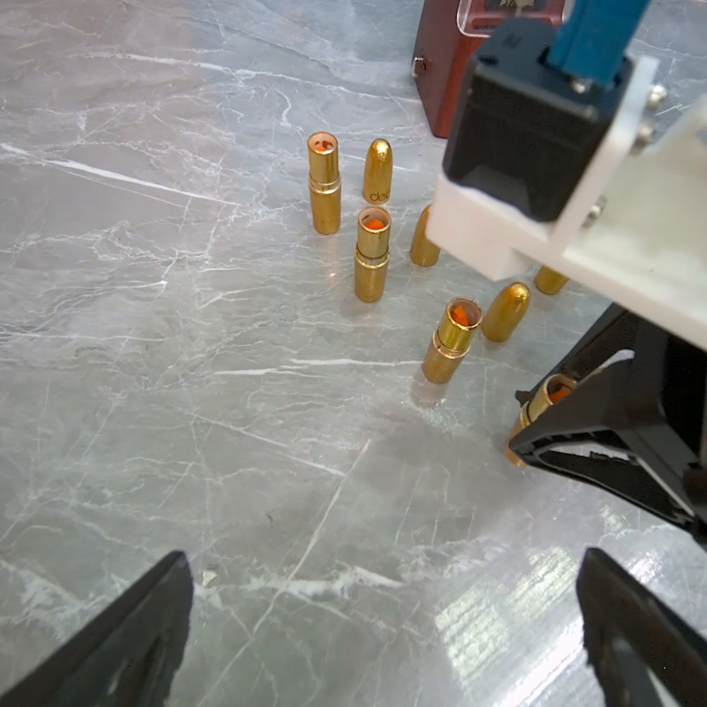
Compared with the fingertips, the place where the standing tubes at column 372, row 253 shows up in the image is higher.
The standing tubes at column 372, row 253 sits 15 centimeters from the gripper's fingertips.
